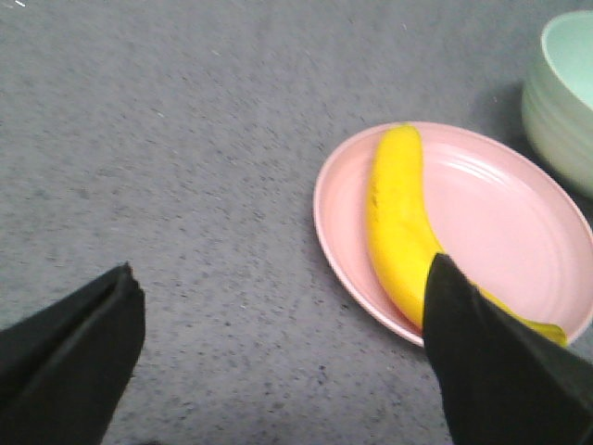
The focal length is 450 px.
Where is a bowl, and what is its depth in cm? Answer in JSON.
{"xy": [557, 102], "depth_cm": 31.7}
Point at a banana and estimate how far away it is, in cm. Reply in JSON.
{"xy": [402, 241], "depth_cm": 27.0}
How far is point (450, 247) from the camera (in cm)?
31.8
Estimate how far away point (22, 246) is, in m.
0.280
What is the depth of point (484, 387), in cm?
8.6
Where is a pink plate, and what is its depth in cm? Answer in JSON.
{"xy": [513, 231], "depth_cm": 33.3}
